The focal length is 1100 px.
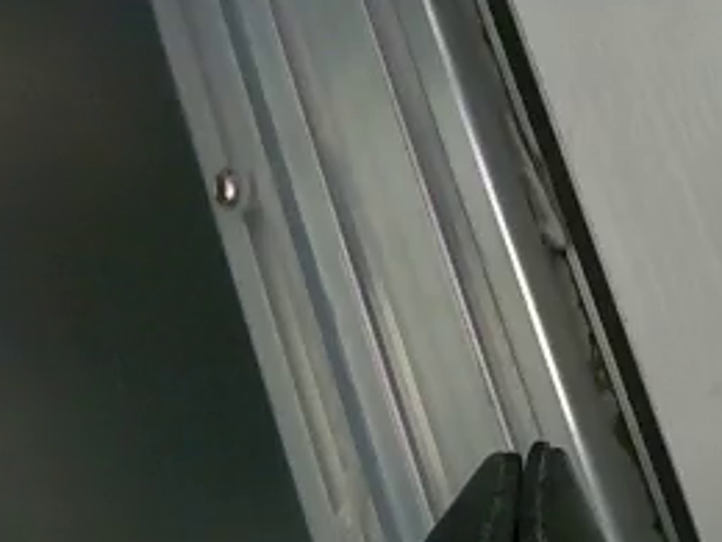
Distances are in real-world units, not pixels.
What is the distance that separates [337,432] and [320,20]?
96 mm

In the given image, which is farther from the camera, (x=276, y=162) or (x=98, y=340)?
(x=98, y=340)

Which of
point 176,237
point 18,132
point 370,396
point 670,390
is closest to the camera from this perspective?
point 670,390

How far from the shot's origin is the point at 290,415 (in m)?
0.275

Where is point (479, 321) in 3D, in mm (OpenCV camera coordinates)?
(25, 11, 230)

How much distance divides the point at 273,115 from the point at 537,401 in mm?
101

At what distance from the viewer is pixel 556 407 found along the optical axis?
21.6 cm

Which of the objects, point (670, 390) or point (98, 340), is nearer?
point (670, 390)

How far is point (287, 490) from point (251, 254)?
59mm

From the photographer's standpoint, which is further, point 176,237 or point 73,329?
point 73,329

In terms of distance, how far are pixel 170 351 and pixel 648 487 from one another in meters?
0.149

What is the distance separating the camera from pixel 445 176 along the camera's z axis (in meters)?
0.237

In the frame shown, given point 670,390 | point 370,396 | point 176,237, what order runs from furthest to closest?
point 176,237 → point 370,396 → point 670,390

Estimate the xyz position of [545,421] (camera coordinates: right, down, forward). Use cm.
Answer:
(3.7, 3.0, 21.8)

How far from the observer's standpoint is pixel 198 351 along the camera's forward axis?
299 mm

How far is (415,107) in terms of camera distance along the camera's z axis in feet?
0.796

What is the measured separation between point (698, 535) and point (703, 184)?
0.212 ft

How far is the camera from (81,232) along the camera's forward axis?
336 millimetres

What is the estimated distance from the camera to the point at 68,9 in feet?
1.106

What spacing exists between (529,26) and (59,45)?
0.170m

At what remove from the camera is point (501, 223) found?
22.5 cm

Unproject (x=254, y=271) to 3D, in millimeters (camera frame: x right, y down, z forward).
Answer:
(-25, 0, 282)

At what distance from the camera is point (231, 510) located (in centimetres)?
29.2
